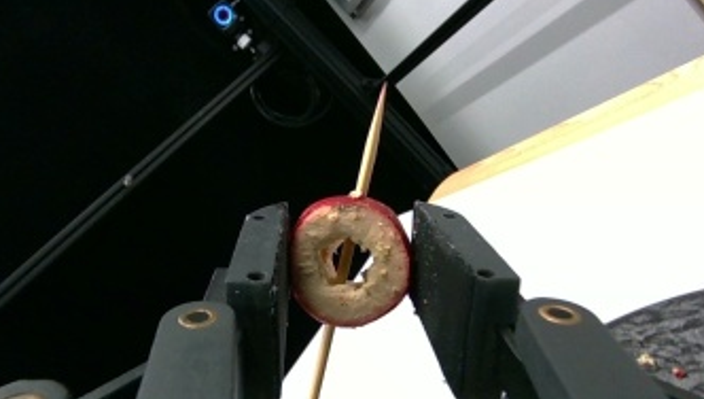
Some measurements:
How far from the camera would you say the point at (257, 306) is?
Approx. 7.2 centimeters
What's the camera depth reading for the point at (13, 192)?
Approx. 109.0 centimeters
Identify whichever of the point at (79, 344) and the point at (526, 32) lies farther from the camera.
The point at (526, 32)
